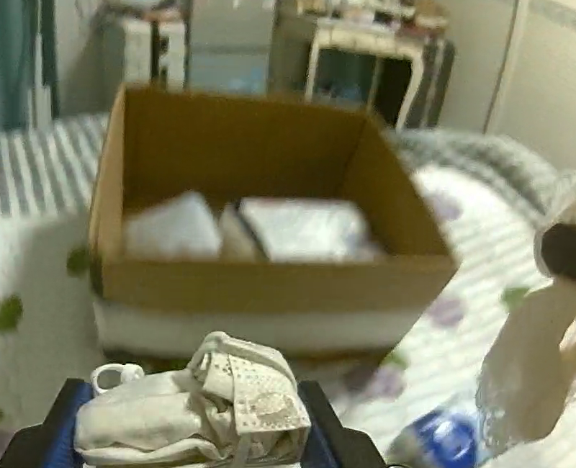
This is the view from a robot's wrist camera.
From the camera, how far is pixel (x=101, y=222)? A rough figure will do. Use a full sentence. Answer: The distance from the camera to pixel (x=101, y=222) comes out to 22 centimeters.
What's the distance to pixel (x=142, y=11) from the camera position? A rough figure will do. Use a full sentence. Answer: In camera coordinates, pixel (x=142, y=11) has a depth of 159 centimeters.
how far is it pixel (x=325, y=410) to pixel (x=88, y=337)
A rough figure will do. Use a full sentence. Answer: The Euclidean distance from pixel (x=325, y=410) to pixel (x=88, y=337) measures 23 centimeters.
Find the depth of pixel (x=413, y=57). A rough figure will do. Use a full sentence. Answer: The distance from the camera to pixel (x=413, y=57) comes out to 227 centimeters.
From the camera's point of view, is pixel (x=162, y=198) or pixel (x=325, y=410) farther away? Use a full sentence. Answer: For pixel (x=325, y=410) versus pixel (x=162, y=198), the deeper object is pixel (x=162, y=198).
